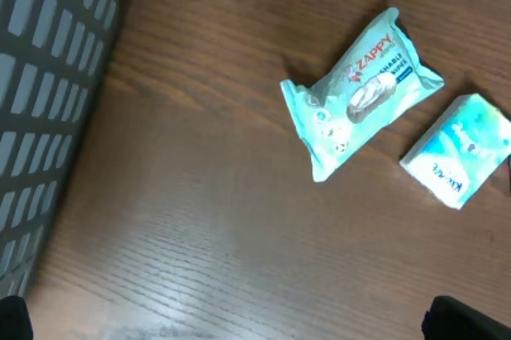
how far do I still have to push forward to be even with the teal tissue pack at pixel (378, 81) 0.225 metres
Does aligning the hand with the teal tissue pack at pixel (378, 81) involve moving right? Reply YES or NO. YES
